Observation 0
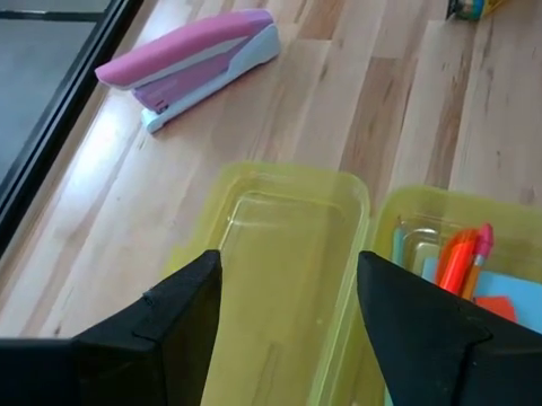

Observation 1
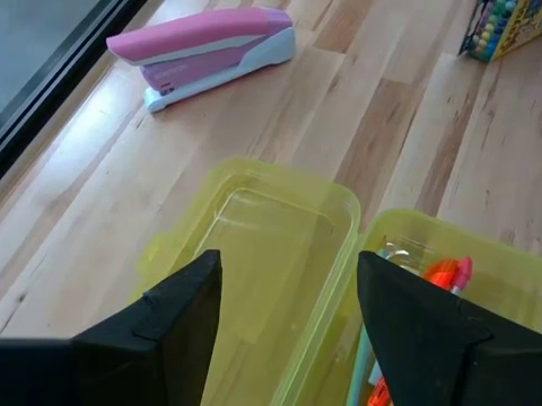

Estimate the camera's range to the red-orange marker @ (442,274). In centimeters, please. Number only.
27
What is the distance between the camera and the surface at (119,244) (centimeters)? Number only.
33
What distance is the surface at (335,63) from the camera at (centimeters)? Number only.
39
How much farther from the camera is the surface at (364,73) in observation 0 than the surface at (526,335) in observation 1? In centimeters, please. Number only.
30
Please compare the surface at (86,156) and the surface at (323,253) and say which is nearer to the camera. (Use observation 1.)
surface at (323,253)
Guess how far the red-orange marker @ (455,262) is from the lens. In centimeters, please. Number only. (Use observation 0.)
26
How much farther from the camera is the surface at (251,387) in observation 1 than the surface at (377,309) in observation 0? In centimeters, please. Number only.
17
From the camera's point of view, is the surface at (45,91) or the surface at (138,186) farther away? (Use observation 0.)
surface at (45,91)
